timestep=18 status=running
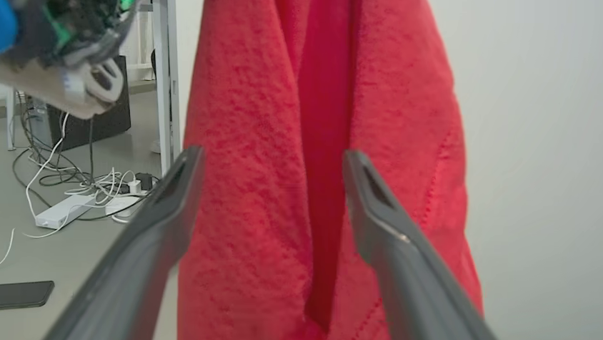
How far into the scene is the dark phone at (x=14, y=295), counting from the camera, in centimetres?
around 82.6cm
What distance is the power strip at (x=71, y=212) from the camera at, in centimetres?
around 116.1cm
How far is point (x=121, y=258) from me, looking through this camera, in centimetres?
around 6.7cm
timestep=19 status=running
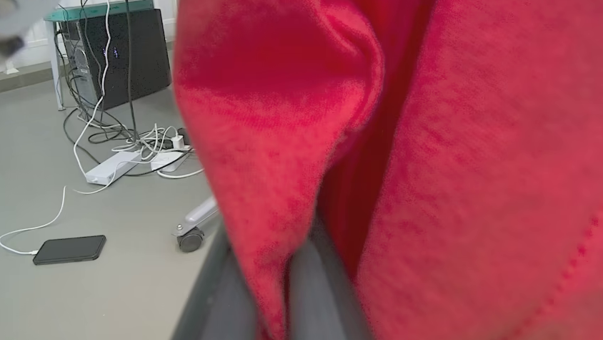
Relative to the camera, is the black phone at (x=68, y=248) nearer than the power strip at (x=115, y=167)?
yes
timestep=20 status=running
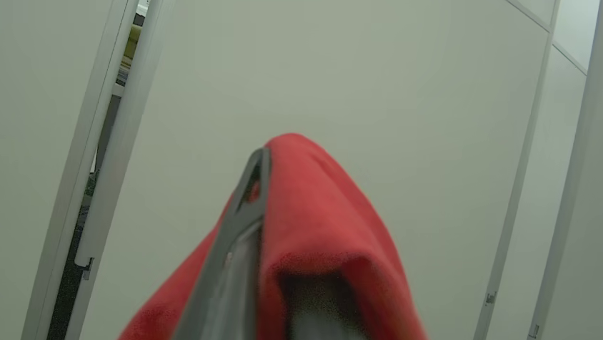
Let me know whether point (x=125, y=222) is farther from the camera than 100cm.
no
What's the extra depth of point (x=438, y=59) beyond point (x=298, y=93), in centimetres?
around 17.3cm
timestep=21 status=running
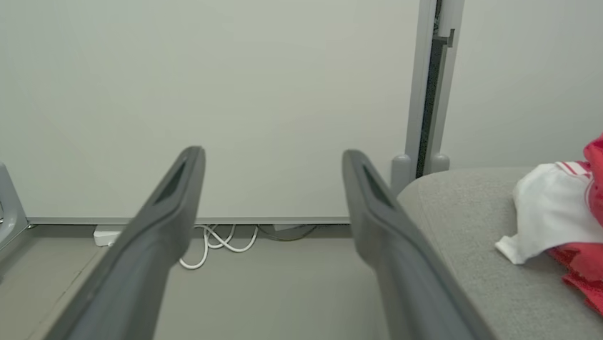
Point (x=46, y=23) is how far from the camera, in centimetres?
around 63.8cm
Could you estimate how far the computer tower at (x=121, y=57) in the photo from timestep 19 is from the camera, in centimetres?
around 173.4cm
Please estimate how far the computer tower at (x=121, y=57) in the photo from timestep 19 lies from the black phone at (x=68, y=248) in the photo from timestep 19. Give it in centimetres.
around 120.9cm
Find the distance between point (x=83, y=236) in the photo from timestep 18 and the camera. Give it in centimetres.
around 108.1cm
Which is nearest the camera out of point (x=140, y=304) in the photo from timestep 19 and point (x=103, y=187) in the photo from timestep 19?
point (x=140, y=304) in the photo from timestep 19
